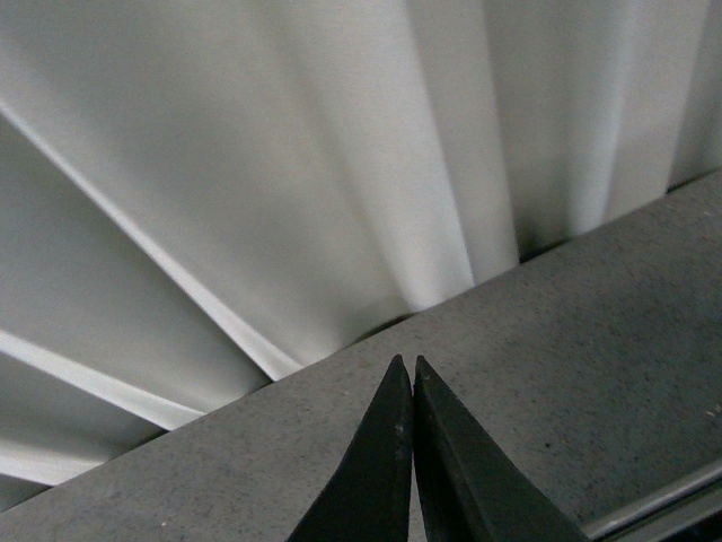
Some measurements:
> How far does the spot at x=333, y=209 lie from the point of view of this shot (mm)? No need to be exact. Number only.
376
> what depth is the curtain at x=281, y=169 at
(in mm) No need to be exact. Number only.
329
